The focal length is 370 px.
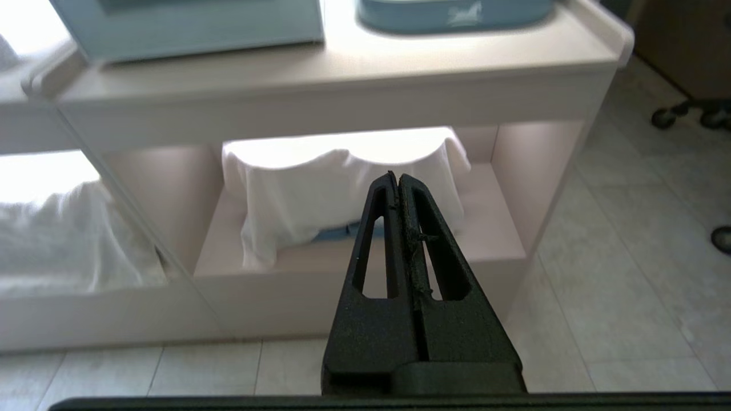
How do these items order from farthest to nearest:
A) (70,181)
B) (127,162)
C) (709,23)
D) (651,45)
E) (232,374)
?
(651,45) → (709,23) → (232,374) → (70,181) → (127,162)

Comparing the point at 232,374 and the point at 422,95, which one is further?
the point at 232,374

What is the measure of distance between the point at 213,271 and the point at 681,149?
1.994m

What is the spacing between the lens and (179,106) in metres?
0.553

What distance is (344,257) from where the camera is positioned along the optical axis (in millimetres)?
915

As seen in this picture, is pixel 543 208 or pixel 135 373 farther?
pixel 135 373

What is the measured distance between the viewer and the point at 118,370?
1.174 meters

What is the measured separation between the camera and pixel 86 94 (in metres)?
0.545

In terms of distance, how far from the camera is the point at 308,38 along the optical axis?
1.947 feet

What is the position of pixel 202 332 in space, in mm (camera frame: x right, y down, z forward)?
(-512, 395, 1149)

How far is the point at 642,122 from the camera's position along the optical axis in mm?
1780

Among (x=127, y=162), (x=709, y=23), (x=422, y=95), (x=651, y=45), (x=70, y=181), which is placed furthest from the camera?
(x=651, y=45)

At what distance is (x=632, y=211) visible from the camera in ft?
4.794

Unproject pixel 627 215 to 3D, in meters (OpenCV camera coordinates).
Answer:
(1.029, 0.039, 1.451)

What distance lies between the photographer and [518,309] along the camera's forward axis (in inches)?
48.70

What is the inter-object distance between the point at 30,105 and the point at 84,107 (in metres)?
0.081

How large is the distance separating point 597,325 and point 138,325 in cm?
143.4

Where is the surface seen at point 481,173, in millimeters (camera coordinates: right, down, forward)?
(337, -96, 1093)

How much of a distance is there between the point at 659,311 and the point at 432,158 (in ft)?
3.364

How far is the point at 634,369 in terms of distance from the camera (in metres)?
1.103

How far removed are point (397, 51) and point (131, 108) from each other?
415 millimetres

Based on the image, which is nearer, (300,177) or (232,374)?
(300,177)

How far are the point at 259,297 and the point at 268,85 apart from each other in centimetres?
64.2
